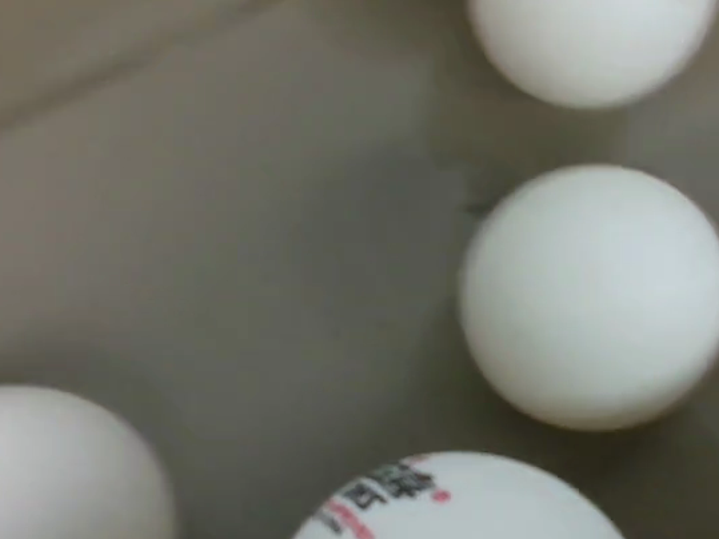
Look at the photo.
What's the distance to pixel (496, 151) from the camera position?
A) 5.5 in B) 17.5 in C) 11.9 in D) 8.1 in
D)
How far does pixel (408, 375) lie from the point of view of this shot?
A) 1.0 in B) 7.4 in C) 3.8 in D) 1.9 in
B)
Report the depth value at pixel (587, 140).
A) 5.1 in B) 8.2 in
B)
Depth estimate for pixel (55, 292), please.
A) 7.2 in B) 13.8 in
A)
